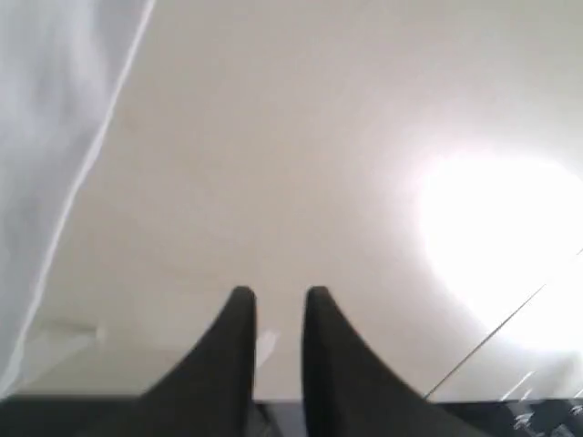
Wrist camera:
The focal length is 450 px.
Operator: What is the depth value of the point at (115, 15), in centimeters?
Robot: 12.5 cm.
Operator: Compared to the point at (352, 349), how much farther from the lens is the point at (157, 161), in centimeters?
Robot: 7.4 cm.
Operator: For my depth test, please say which of the point at (327, 392) and the point at (18, 379) is the farther object.
Robot: The point at (18, 379).
Operator: Tell me the distance between the camera and the point at (383, 101). In centimeters, please.
Robot: 19.7 cm.
